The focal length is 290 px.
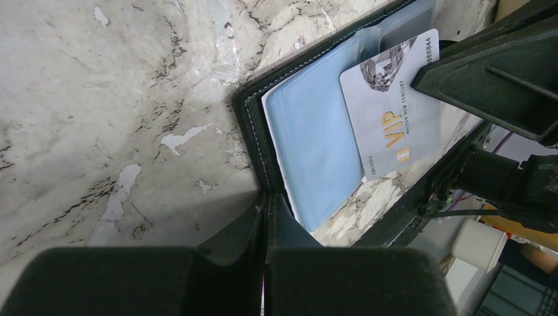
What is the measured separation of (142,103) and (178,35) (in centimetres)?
2.5

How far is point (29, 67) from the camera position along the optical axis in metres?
0.07

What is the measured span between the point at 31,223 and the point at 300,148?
10.5 cm

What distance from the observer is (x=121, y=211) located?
0.10 m

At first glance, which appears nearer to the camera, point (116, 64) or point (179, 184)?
point (116, 64)

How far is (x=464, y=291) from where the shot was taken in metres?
2.18

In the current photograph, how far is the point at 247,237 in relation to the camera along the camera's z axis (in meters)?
0.09

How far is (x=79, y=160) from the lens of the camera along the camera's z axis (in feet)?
0.28

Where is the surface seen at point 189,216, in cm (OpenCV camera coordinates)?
(-4.0, 2.4, 12.4)

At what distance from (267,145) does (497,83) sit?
13.0 centimetres

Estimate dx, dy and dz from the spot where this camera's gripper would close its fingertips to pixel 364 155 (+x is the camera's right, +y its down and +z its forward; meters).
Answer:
(0.061, -0.022, 0.035)

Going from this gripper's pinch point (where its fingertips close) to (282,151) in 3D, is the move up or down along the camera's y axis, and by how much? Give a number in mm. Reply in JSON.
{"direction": "up", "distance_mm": 23}

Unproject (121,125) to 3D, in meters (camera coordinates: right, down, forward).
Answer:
(-0.051, -0.012, 0.091)

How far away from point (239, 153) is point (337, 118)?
6.1 cm

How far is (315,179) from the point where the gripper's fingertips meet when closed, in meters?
0.03

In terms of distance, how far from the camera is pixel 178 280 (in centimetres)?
3.1

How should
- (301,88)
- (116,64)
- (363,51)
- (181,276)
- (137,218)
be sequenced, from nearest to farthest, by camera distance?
(181,276)
(116,64)
(137,218)
(301,88)
(363,51)

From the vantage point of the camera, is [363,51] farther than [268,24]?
Yes

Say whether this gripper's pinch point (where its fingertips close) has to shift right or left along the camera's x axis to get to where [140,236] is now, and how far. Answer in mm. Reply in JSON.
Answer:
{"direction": "left", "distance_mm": 48}

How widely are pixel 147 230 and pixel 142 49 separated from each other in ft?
0.22

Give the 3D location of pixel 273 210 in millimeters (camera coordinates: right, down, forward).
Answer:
(-3, 19, 112)

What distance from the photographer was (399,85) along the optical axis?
157mm

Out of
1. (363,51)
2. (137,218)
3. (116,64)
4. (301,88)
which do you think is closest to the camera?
(116,64)

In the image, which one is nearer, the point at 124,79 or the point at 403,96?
the point at 124,79

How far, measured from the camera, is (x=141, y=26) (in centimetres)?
8.3

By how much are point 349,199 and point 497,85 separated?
0.390 feet

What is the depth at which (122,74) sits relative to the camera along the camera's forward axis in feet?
0.28
